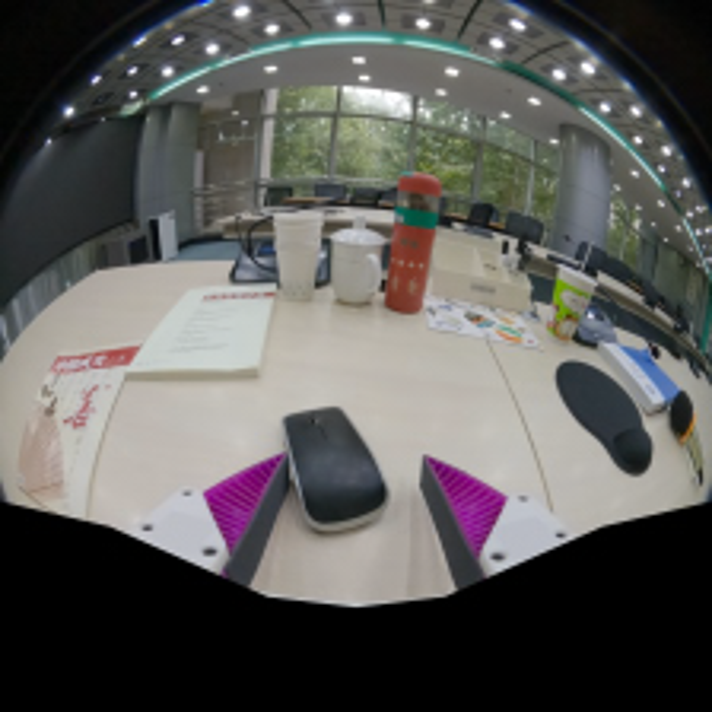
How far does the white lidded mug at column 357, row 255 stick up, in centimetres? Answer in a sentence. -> It's 11.6 cm tall.
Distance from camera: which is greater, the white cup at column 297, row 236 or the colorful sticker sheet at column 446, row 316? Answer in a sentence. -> It's the colorful sticker sheet.
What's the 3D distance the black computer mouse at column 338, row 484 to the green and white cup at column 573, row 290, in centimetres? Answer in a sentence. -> I get 46.9 cm.
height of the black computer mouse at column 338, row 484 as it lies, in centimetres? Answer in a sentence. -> It's 3.1 cm tall.
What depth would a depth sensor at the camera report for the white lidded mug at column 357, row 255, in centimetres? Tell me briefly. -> Approximately 38.7 cm.
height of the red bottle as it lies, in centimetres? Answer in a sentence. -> I'd say 21.0 cm.
